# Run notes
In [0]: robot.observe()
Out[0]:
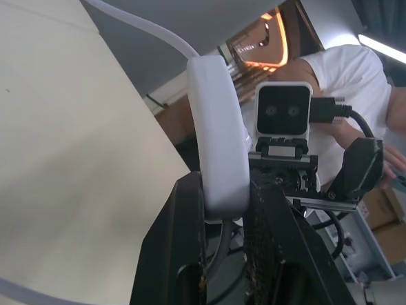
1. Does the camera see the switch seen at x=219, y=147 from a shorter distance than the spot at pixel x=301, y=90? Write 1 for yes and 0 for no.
1
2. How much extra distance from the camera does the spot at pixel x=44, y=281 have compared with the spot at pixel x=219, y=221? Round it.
10 cm
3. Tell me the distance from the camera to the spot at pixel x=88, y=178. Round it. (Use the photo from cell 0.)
29 cm
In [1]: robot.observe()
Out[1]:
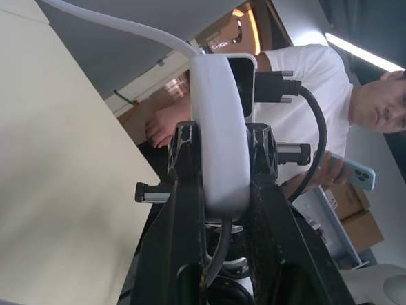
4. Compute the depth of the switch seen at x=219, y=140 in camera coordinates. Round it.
8 cm
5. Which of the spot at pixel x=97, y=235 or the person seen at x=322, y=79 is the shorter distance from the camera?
the spot at pixel x=97, y=235
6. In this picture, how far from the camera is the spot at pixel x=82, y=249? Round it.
28 cm
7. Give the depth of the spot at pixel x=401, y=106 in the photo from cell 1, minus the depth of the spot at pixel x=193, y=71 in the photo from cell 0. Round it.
69 cm
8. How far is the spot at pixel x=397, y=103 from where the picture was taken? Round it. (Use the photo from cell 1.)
79 cm
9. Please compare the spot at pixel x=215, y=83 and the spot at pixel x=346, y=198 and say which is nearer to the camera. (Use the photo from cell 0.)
the spot at pixel x=215, y=83
